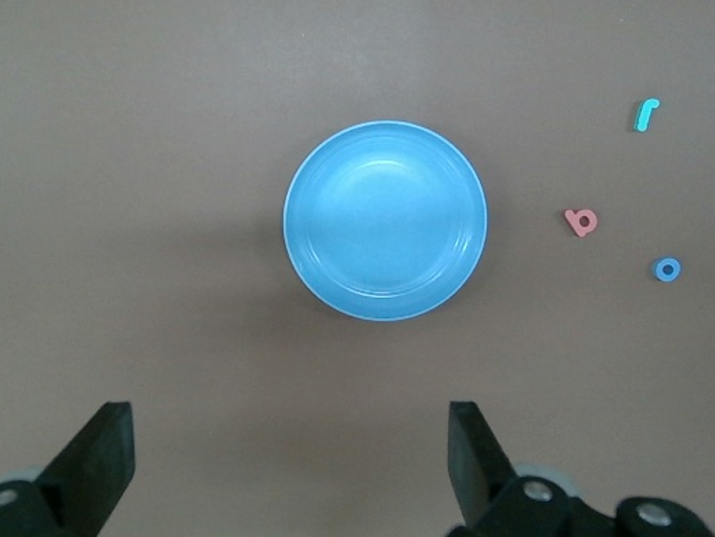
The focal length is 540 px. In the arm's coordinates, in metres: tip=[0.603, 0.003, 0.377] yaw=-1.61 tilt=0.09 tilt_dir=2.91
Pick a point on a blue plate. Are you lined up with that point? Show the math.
Blue plate: pixel (385, 217)
Spot straight below the gripper: (323, 205)
Gap right in the picture ≈ 0.062 m
Gap up in the picture ≈ -0.014 m
Picture right, in the arm's axes = (cos(yaw), sin(yaw)) = (cos(-1.61), sin(-1.61)) = (-0.039, -0.999)
Picture up, in the arm's axes = (-sin(yaw), cos(yaw)) = (0.999, -0.039)
Move = gap right × picture right + gap up × picture up = 0.062 × (-0.039, -0.999) + (-0.014) × (0.999, -0.039) = (-0.016, -0.061) m
Target = tip + move = (0.603, 0.003) + (-0.016, -0.061) = (0.587, -0.058) m
Distance to move = √((-0.016)² + (-0.061)²) = 0.063 m
Lined up (within 0.02 m)? 0.063 ≥ 0.02, so no
